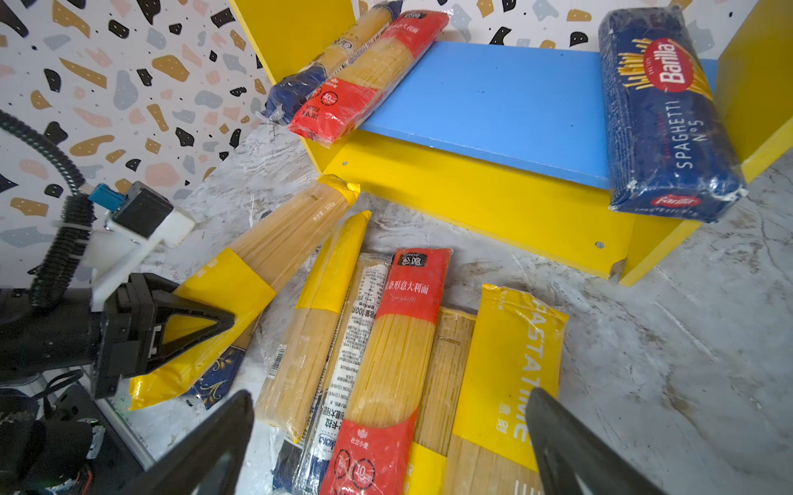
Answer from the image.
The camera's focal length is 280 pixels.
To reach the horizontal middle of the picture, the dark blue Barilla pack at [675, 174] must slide left.
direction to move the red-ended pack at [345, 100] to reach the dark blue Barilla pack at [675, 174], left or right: right
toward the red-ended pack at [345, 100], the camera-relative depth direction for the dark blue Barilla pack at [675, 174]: farther
